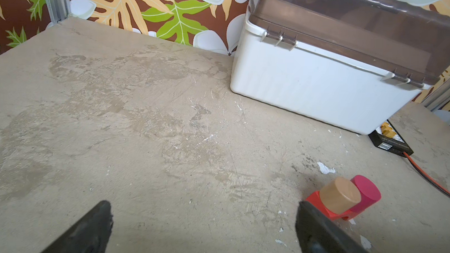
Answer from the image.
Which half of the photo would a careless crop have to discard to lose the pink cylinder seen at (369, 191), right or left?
Right.
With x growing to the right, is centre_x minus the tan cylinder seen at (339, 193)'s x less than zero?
Yes.
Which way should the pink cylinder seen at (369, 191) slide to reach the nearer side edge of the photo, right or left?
Right.
